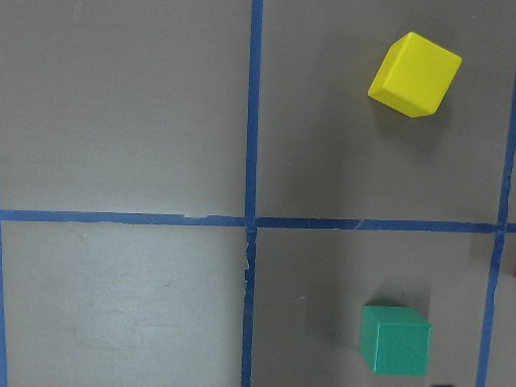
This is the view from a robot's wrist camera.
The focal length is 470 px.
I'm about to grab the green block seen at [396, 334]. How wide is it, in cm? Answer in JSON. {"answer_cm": 6.4}
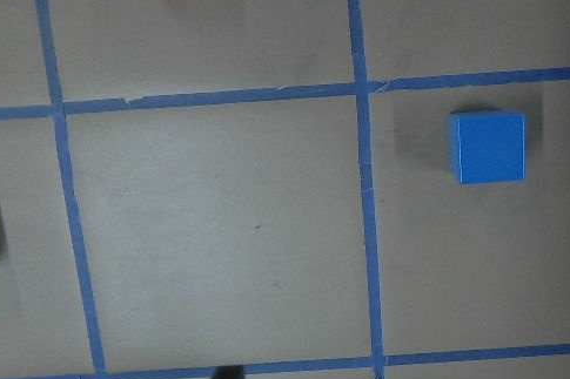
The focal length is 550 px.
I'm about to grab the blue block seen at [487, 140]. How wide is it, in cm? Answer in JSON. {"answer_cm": 5.6}
